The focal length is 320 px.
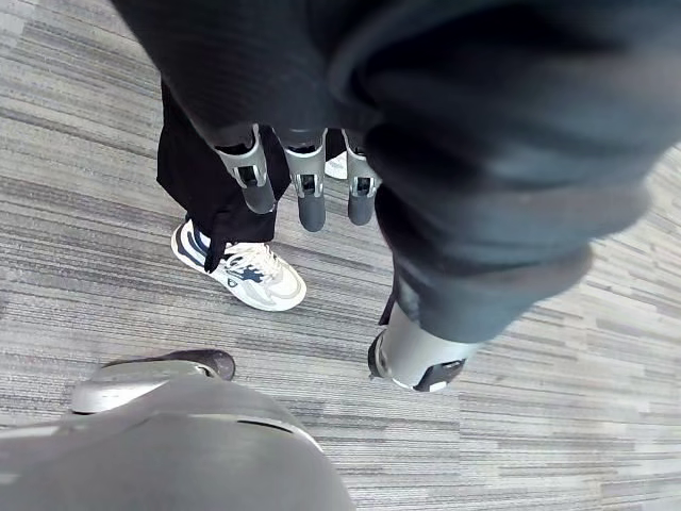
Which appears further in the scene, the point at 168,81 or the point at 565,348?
the point at 565,348

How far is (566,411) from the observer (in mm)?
892

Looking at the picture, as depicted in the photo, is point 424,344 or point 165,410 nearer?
point 424,344

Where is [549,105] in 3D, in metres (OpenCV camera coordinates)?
(0.026, -0.021, 0.041)

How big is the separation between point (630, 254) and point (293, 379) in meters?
1.321

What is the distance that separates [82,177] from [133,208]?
0.291ft

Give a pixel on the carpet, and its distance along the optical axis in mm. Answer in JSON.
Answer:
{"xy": [86, 245], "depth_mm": 516}

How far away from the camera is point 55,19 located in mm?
549

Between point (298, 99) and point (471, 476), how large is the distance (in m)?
0.896

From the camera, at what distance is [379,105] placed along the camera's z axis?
0.190 ft

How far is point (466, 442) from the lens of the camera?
2.476ft

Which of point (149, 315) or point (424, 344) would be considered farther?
point (149, 315)

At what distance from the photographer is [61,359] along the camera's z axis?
0.481 m

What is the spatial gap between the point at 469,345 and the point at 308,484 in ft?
0.332

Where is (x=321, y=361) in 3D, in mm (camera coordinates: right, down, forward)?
(-56, 183, 636)

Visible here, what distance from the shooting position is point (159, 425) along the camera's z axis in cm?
14.6

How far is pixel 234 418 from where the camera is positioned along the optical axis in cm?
16.5

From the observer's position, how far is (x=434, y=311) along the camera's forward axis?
78 millimetres
